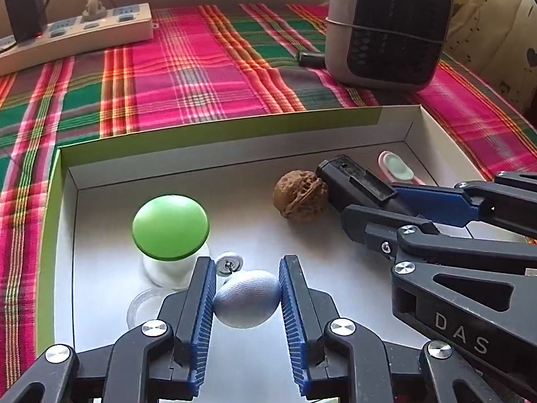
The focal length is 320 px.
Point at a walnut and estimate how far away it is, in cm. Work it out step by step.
Position in the image: (299, 194)
Opposite edges: (281, 177), (319, 215)
Span in the image = √((319 − 281)² + (215 − 177)²) = 54 px
Actual span ≈ 2.8 cm
Depth = focal length × actual span / span in the image = 320 × 2.8 / 54 = 16.6 cm
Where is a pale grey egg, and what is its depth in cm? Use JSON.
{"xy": [247, 299], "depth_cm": 10.2}
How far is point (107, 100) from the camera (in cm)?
24.3
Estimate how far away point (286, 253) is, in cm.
16.2
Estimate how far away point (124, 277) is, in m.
0.145
